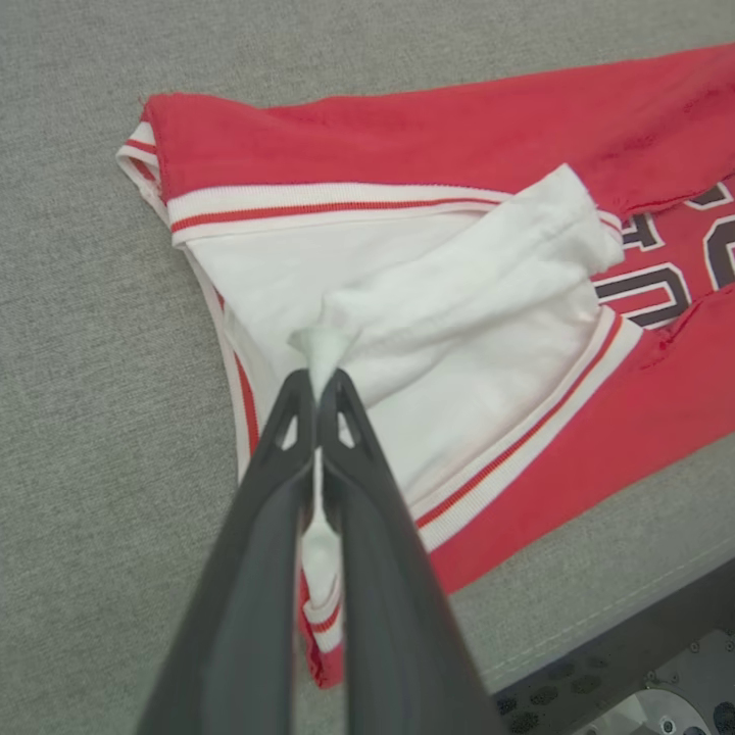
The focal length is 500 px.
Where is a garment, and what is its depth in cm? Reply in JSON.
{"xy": [574, 302], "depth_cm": 18.4}
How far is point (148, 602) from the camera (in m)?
0.154
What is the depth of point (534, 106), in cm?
21.0
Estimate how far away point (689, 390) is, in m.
0.194
